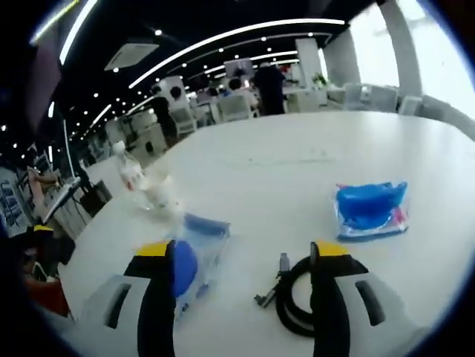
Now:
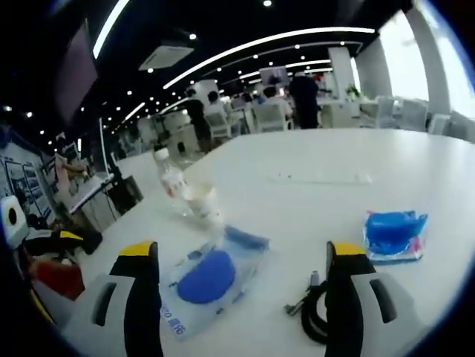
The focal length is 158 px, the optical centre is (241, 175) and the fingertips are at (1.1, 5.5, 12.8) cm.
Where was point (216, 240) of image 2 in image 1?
[176, 230]
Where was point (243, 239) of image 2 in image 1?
[203, 226]
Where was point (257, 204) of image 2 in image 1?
[218, 190]
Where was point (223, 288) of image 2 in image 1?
[186, 281]
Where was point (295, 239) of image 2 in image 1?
[258, 221]
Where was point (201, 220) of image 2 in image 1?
[160, 211]
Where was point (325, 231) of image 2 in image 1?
[291, 210]
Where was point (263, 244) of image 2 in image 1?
[223, 228]
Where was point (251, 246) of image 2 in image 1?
[211, 232]
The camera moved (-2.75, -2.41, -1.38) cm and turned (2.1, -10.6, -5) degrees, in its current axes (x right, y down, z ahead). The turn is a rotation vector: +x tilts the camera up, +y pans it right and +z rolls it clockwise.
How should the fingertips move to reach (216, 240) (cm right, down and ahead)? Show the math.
Same point in image 1: (176, 230)
Lens distortion: too large to triangulate
Depth ≈ 27.7 cm
Right of the camera ≈ -4.7 cm
Down from the camera ≈ 12.3 cm
Offset = (right, down, depth) - fingertips = (-4.7, 12.3, 27.7) - (1.1, 5.5, 12.8) = (-5.8, 6.8, 14.9) cm
Is that point where the fingertips would close? no
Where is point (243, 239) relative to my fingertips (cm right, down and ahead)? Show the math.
Same point in image 1: (203, 226)
Lens distortion: too large to triangulate
Depth ≈ 25.1 cm
Right of the camera ≈ 0.4 cm
Down from the camera ≈ 10.9 cm
Offset = (right, down, depth) - fingertips = (0.4, 10.9, 25.1) - (1.1, 5.5, 12.8) = (-0.7, 5.4, 12.3) cm
Is that point where the fingertips would close? no
